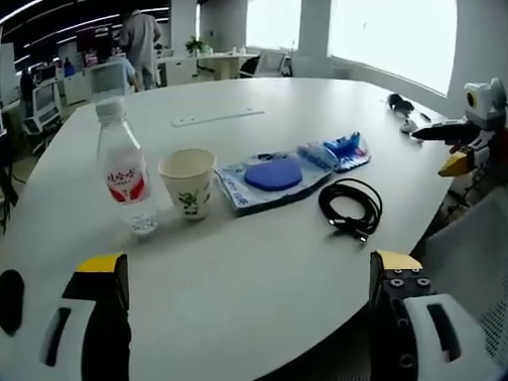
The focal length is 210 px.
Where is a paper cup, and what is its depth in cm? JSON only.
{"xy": [187, 182], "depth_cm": 24.2}
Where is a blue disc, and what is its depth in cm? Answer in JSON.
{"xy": [267, 176], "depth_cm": 36.1}
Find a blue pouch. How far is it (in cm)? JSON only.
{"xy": [335, 151], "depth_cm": 41.8}
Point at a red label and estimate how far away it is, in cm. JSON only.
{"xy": [127, 174], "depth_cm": 20.6}
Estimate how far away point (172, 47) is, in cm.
483.4
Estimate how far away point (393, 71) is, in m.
1.800
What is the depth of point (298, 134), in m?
0.537
